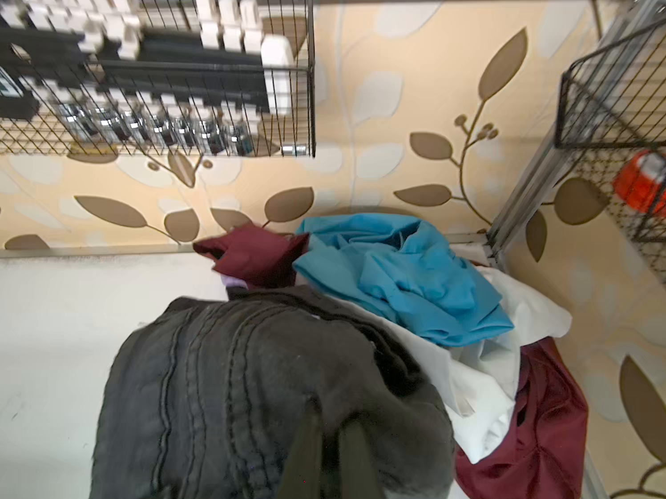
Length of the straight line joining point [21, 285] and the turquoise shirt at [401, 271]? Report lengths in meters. 0.690
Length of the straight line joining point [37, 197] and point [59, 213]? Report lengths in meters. 0.039
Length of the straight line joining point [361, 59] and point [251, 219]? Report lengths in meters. 0.339
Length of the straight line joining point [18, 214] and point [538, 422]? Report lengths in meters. 0.914
